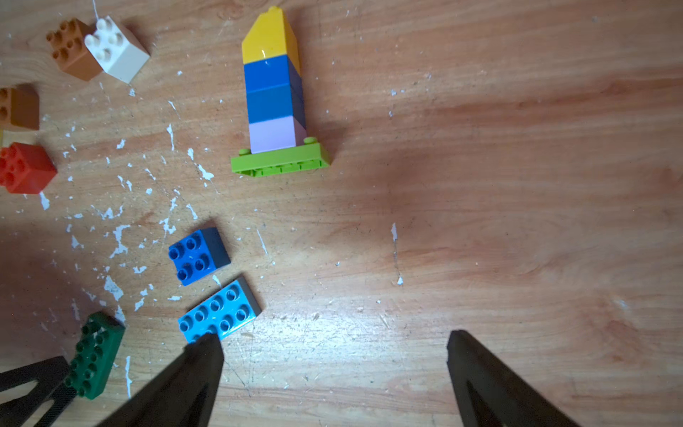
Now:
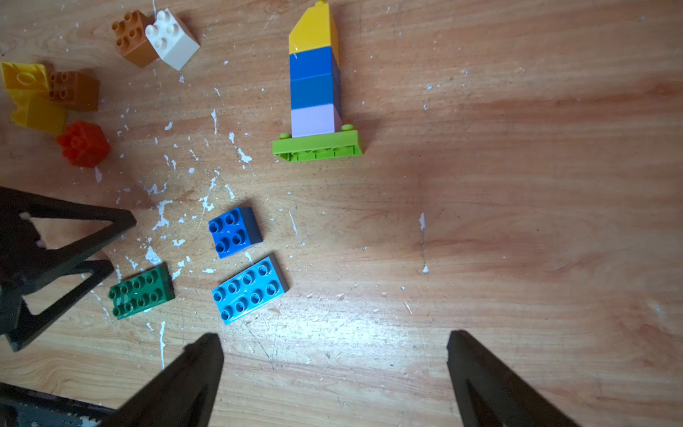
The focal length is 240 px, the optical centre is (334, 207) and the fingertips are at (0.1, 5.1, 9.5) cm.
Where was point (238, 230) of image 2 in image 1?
[201, 255]
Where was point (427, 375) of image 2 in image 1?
[407, 389]
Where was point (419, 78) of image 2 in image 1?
[383, 83]
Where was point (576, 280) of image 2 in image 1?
[546, 282]
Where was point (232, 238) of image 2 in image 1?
[195, 263]
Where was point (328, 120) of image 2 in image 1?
[288, 133]
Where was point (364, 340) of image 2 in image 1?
[342, 358]
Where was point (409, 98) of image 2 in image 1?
[374, 105]
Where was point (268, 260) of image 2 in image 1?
[236, 283]
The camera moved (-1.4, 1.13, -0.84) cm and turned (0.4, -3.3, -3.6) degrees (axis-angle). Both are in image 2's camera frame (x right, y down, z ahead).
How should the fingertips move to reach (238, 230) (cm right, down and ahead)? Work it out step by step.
Same point in image 1: (201, 255)
Lens distortion: small
With the camera's turn undone = (201, 255) rotated by (-0.4, 3.3, 3.6) degrees = (216, 248)
Parallax in x = 216 - 238 = -22 px
Pixels from centre = 216 - 334 = -118 px
Depth = (focal length × move right - pixels from centre × move ahead) / parallax = (240 × (-1.4) - (-118) × (-0.84)) / (-22) = (-336 - 99.12) / (-22) = -435.12 / (-22) = 19.8 cm
Right of the camera ≈ -7.9 cm
Down from the camera ≈ 1.7 cm
From the fingertips = (right, down, depth) - fingertips = (-7.9, 1.7, 19.8) - (0.1, 5.1, 9.5) = (-8.0, -3.4, 10.3) cm
Between the fingers? no
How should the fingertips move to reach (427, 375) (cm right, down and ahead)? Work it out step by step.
Same point in image 1: (407, 389)
Lens distortion: small
With the camera's turn undone = (407, 389) rotated by (-0.4, 3.3, 3.6) degrees = (411, 400)
Parallax in y = 400 - 375 = 25 px
Pixels from centre = 400 - 207 = 193 px
Depth = (focal length × move down - pixels from centre × move ahead) / parallax = (240 × 1.13 - 193 × (-0.84)) / 25 = (271.2 - (-162.12)) / 25 = 433.32 / 25 = 17.3 cm
Right of the camera ≈ 6.8 cm
Down from the camera ≈ 11.3 cm
From the fingertips = (right, down, depth) - fingertips = (6.8, 11.3, 17.3) - (0.1, 5.1, 9.5) = (6.7, 6.2, 7.8) cm
Between the fingers? no
